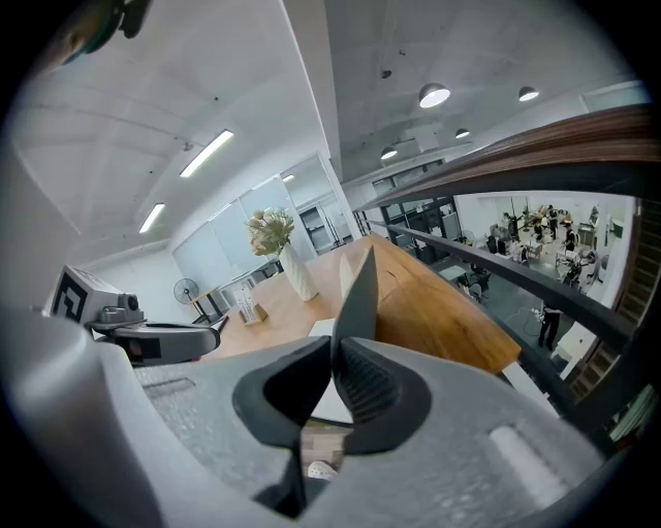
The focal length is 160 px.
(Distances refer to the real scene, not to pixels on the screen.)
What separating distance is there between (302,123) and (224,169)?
6.470 feet

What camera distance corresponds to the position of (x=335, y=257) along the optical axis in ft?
2.930

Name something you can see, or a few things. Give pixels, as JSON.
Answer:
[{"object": "leaf", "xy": [359, 293]}]

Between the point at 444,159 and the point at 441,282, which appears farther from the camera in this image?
the point at 444,159

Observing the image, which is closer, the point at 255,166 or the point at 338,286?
the point at 338,286

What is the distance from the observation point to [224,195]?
3.079 meters

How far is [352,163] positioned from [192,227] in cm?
533.0

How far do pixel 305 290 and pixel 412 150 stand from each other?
5998 mm

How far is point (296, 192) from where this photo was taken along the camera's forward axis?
3.432 meters

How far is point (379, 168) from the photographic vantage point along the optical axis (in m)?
5.100

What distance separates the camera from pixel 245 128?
7.456 feet

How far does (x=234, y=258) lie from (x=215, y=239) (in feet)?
2.463

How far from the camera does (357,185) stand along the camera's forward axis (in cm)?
551.3

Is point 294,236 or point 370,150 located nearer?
point 294,236

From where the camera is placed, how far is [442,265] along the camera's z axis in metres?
4.478

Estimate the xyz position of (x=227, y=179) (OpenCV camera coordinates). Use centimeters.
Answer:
(-245.2, -186.7, 294.3)

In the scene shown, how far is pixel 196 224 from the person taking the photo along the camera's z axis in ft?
10.763

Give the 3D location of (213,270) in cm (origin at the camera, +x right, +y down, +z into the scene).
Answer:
(-326.9, 26.6, 359.4)
